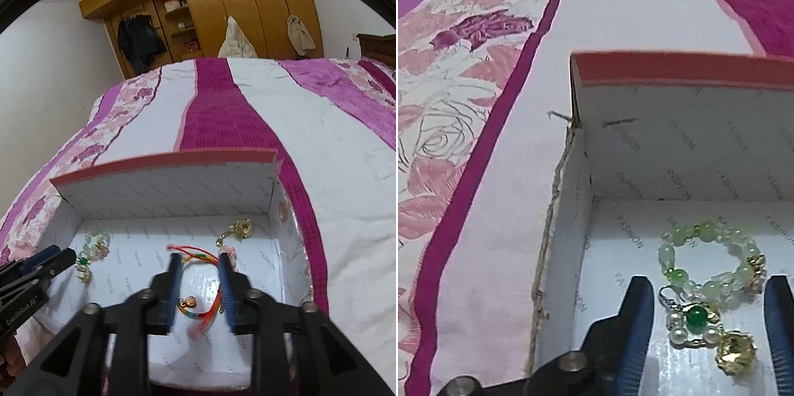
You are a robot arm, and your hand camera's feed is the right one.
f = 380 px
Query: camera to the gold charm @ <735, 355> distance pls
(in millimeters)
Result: That's 135 mm.
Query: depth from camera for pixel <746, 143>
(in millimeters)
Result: Roughly 168 mm.
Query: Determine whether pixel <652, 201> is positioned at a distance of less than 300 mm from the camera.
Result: yes
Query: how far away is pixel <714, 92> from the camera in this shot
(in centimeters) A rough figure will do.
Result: Looks like 15 cm.
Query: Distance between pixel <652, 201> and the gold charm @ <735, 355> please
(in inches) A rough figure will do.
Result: About 4 in, straight-line.
